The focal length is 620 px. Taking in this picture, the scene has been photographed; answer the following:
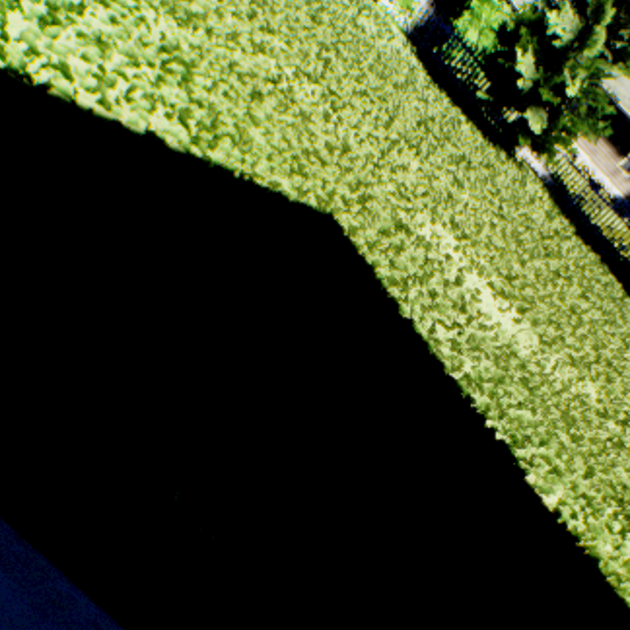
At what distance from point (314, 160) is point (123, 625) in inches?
246

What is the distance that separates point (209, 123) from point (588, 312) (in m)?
8.94

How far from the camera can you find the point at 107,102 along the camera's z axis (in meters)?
5.66

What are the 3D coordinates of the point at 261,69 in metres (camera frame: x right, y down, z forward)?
(-0.57, -3.08, 9.09)

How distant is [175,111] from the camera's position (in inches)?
256

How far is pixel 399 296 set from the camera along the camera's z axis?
21.8 feet

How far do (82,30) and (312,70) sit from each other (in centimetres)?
495

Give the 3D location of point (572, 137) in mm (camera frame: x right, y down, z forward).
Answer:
(8144, -5391, 19588)

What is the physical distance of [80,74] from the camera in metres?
5.82

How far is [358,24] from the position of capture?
58.5ft

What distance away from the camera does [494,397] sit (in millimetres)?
6350

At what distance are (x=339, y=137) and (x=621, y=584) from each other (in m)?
6.82

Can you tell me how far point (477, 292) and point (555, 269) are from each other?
582cm

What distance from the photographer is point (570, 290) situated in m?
13.1

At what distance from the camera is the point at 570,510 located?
5.60 metres

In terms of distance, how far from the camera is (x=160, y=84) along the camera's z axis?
6592 mm

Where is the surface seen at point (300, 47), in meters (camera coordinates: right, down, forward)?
(-0.08, -4.22, 11.38)

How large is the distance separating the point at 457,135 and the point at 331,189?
9.32 metres
